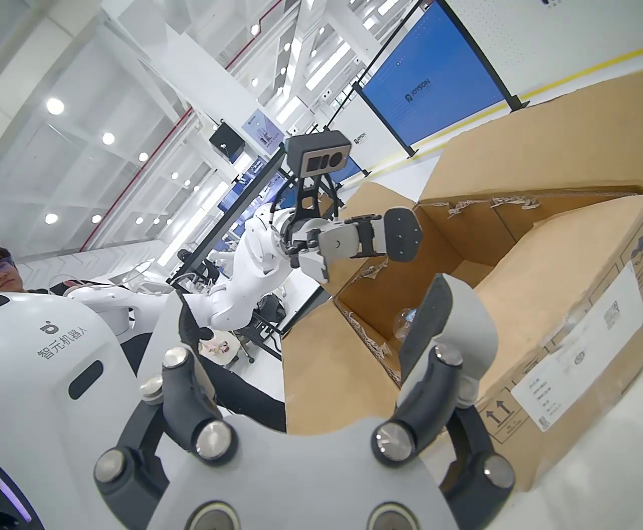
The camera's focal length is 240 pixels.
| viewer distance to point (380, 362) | 10.2 in. |
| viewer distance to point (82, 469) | 9.8 in. |
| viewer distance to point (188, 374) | 3.0 in. |
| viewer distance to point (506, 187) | 10.5 in. |
